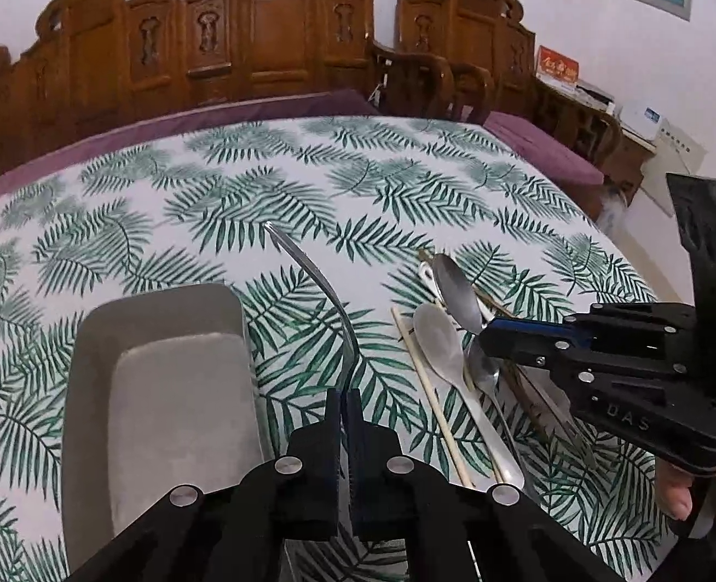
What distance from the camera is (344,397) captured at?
0.117 metres

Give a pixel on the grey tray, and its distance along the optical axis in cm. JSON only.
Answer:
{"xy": [87, 359], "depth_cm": 17.3}

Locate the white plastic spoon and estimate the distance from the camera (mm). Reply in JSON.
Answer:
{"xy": [440, 337], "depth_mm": 259}

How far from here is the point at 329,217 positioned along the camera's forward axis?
1.181 feet

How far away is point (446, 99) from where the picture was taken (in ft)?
2.272

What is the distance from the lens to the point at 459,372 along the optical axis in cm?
24.5

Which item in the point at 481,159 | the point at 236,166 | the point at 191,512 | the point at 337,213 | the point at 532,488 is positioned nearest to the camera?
the point at 191,512

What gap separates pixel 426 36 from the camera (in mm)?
1056

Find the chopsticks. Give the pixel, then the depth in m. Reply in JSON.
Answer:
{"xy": [426, 382], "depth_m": 0.235}

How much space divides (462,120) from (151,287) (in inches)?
33.43

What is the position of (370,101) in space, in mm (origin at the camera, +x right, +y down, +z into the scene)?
(50, -659, 1038)

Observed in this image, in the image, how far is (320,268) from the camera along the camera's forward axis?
0.304m

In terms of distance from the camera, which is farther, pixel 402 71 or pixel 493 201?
pixel 402 71

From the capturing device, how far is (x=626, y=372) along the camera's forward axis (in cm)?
10.8

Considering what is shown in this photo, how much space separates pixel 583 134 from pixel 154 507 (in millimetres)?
1561

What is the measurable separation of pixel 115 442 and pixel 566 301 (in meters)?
0.433

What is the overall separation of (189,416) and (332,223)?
0.239 meters

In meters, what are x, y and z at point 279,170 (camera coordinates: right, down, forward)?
(-0.104, -0.164, 0.428)

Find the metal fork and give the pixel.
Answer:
(315, 277)

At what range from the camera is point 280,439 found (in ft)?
0.645

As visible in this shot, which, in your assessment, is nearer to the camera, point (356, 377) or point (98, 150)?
point (356, 377)
